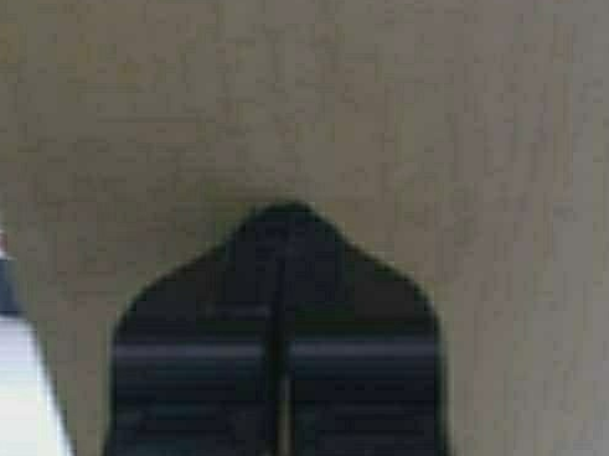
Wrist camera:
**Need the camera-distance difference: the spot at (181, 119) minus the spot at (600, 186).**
-9.1 centimeters

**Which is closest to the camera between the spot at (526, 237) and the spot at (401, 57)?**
the spot at (401, 57)

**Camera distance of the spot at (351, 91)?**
23.1 centimeters

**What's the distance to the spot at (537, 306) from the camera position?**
32.0 centimeters

